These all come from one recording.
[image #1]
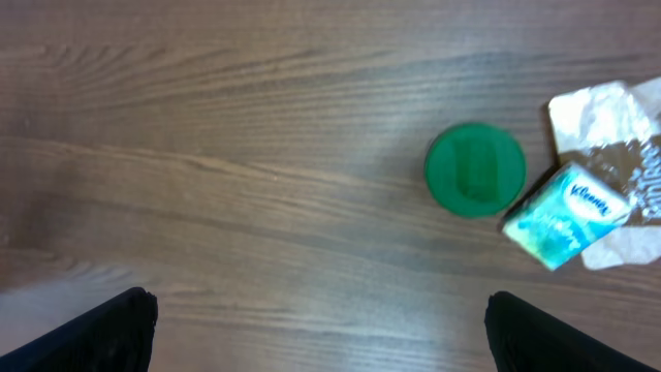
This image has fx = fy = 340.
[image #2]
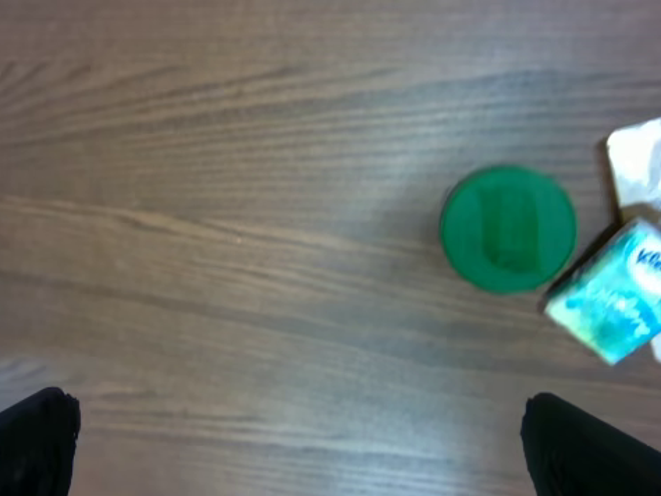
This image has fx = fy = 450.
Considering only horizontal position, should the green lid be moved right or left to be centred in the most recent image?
left
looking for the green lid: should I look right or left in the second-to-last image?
right
